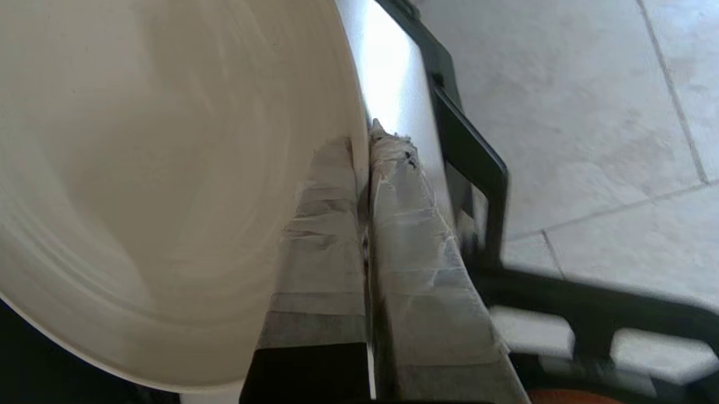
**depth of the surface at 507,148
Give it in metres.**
Approximately 0.79 m

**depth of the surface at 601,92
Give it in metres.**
Approximately 0.71 m

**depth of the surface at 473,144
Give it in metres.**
Approximately 0.49 m

